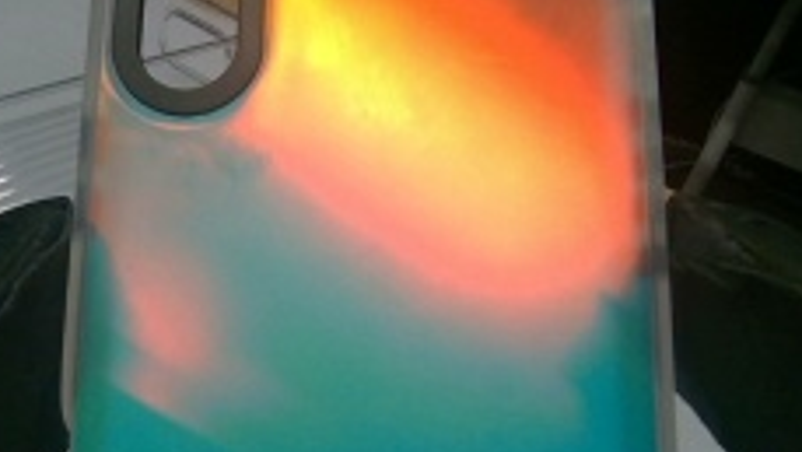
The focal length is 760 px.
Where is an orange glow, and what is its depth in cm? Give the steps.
Pixel: (460, 134)
Opposite edges: (246, 101), (625, 101)
Size in pixels = 625 - 246 = 379 px
True size ~ 4.3 cm
Distance from the camera = focal length * true size / size in pixels = 760 * 4.3 / 379 = 8.6 cm
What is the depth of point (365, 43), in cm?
8.9
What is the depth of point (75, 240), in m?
0.084
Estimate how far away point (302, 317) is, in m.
0.084
